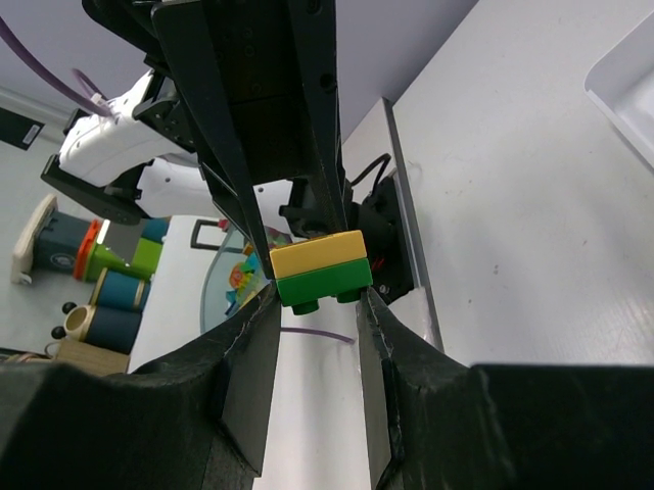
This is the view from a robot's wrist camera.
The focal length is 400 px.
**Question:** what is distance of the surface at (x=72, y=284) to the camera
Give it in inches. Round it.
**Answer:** Somewhere near 89 inches.

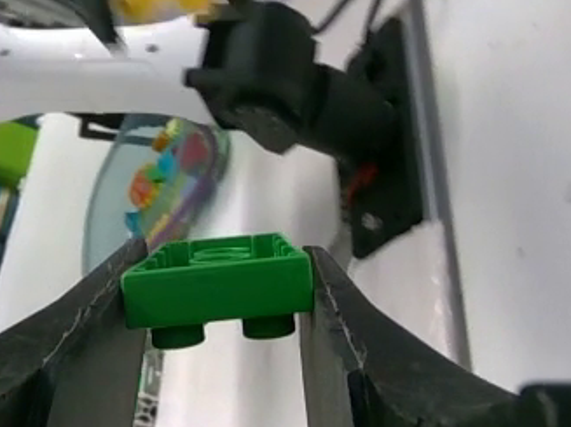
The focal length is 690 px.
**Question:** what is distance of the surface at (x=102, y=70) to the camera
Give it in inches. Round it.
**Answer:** Somewhere near 18 inches.

